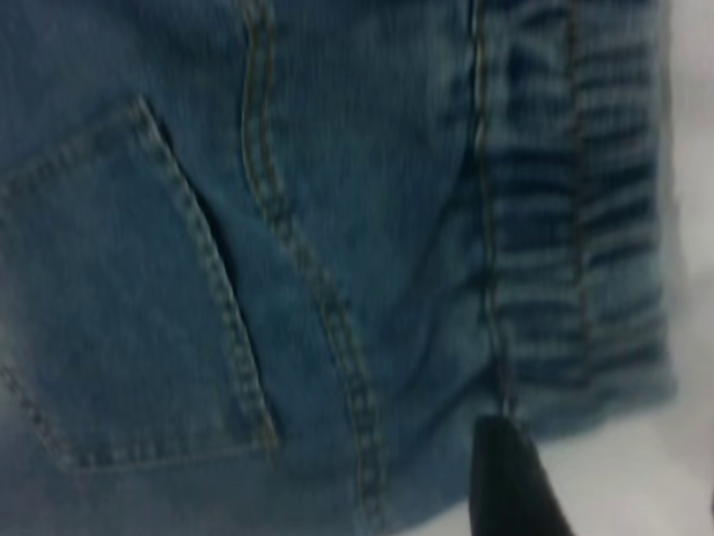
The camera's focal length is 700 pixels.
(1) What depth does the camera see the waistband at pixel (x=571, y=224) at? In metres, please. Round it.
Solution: 0.17 meters
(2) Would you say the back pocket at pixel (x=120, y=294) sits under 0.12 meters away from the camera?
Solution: No
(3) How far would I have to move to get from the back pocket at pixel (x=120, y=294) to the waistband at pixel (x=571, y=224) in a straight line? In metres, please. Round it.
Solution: 0.17 meters
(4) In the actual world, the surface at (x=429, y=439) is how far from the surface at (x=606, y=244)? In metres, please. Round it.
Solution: 0.07 meters
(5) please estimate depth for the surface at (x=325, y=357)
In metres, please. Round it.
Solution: 0.22 meters
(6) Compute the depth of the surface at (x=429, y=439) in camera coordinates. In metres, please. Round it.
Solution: 0.20 meters
